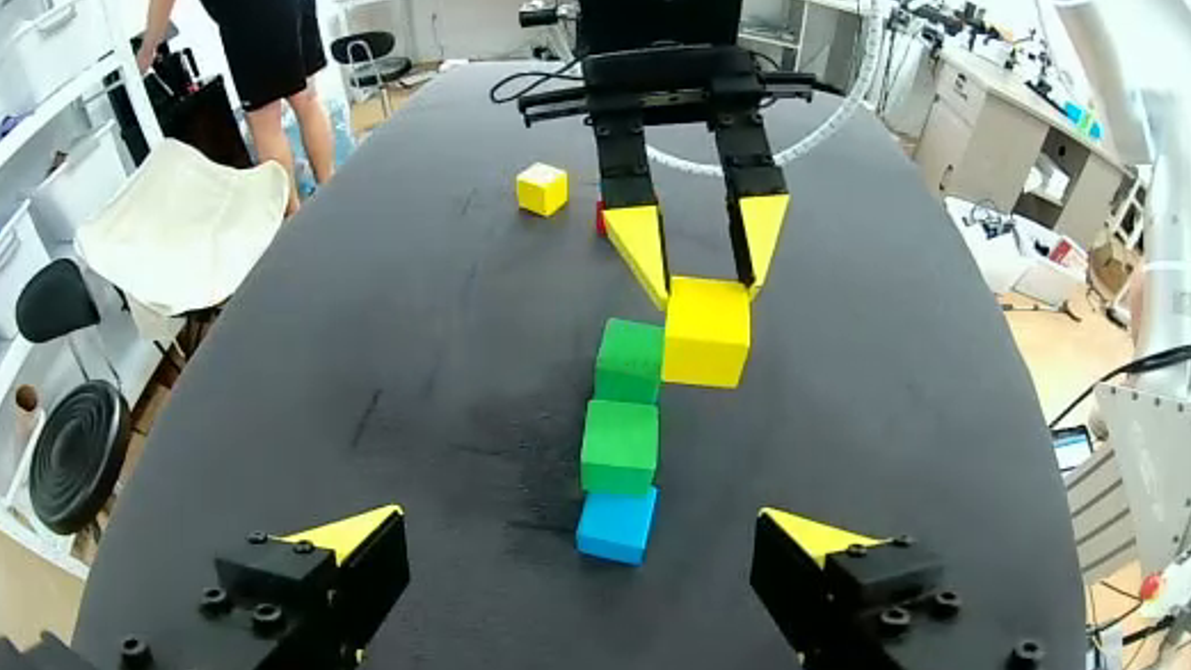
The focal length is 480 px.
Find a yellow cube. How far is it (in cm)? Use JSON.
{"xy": [705, 339], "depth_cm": 16.5}
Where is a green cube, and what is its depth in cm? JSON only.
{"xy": [618, 444], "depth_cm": 19.4}
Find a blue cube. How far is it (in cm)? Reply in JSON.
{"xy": [613, 529], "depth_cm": 19.7}
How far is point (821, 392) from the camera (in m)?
0.275
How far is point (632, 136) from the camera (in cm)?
19.0
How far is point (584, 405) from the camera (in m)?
0.273
